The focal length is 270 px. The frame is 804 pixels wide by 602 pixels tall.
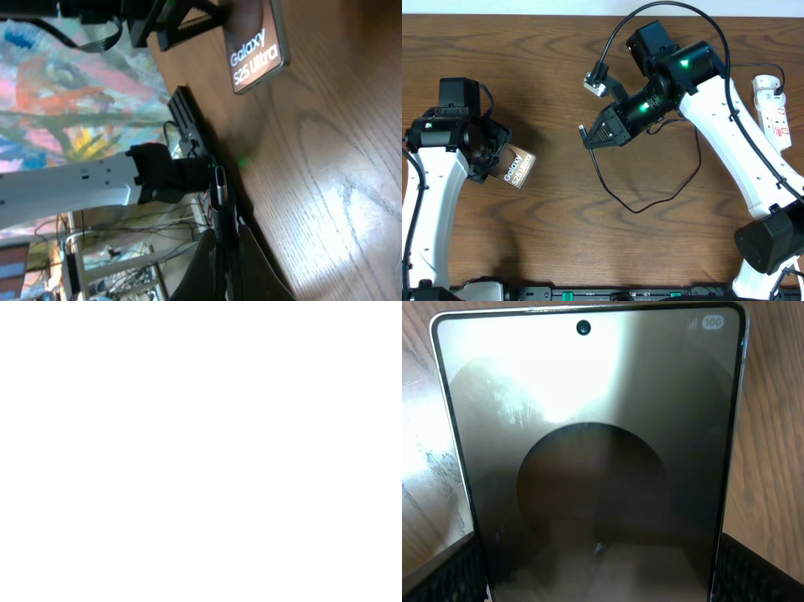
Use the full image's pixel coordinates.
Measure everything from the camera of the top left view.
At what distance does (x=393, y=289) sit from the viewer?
0.277m

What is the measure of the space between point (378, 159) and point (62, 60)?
0.897 meters

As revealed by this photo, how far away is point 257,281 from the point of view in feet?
0.201

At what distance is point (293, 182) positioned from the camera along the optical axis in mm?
377

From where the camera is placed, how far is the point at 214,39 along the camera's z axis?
50.6 cm

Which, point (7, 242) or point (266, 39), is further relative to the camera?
point (7, 242)

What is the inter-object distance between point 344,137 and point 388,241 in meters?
0.123

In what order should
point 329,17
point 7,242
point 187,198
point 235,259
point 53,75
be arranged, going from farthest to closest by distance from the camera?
point 7,242
point 53,75
point 187,198
point 329,17
point 235,259

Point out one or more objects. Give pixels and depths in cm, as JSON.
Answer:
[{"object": "phone", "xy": [256, 45], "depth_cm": 22.5}]

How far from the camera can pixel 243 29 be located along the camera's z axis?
0.782 ft

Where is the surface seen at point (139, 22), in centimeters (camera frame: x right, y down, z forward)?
(-4.8, -10.2, 21.7)

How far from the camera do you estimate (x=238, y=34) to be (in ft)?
0.803

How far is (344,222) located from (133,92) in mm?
941

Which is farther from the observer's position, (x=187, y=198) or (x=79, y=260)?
(x=79, y=260)

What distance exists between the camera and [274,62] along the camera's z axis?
0.689ft

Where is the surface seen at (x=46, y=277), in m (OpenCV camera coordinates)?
(-1.177, 0.971, 2.146)

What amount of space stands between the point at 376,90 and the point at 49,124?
3.593 feet

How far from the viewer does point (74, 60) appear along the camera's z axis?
34.59 inches
